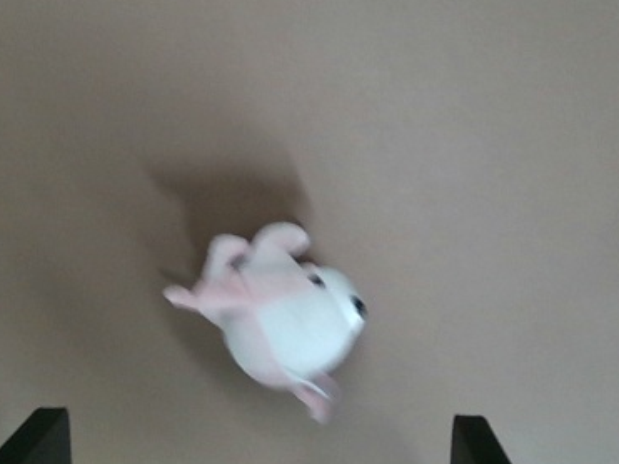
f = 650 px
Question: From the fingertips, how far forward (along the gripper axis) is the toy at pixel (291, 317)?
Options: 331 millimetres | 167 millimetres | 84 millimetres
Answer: 331 millimetres

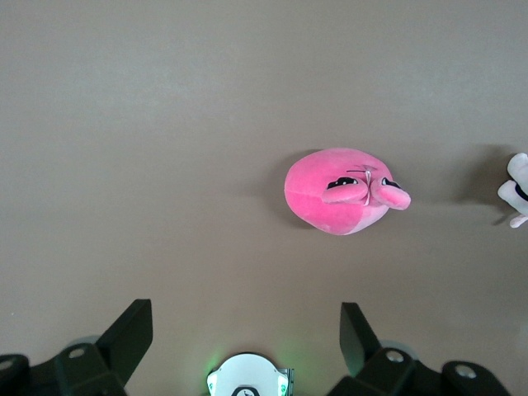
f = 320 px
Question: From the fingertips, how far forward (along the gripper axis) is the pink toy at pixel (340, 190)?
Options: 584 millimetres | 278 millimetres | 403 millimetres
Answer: 278 millimetres

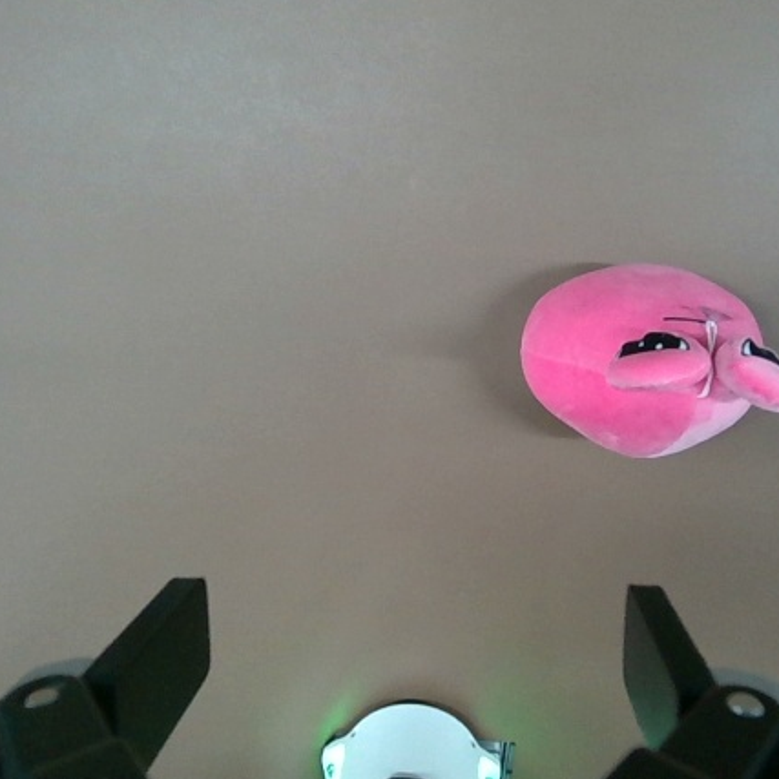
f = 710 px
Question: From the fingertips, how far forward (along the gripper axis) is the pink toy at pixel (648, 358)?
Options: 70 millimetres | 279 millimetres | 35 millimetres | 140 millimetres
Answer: 279 millimetres

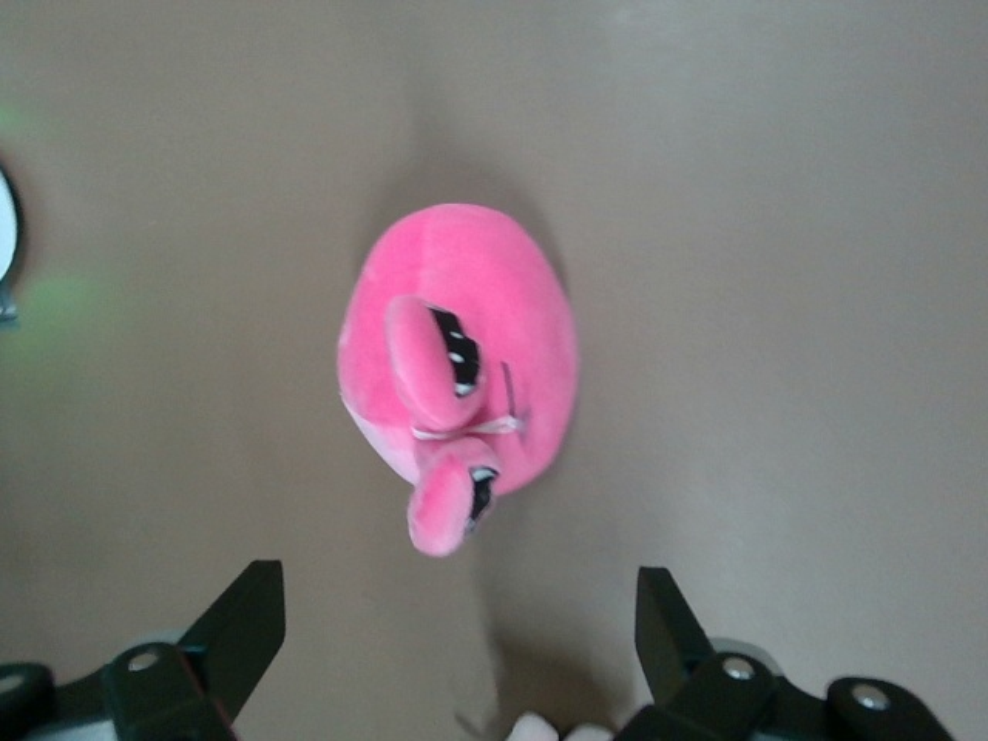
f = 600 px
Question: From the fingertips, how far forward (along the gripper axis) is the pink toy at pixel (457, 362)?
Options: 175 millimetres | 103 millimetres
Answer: 103 millimetres

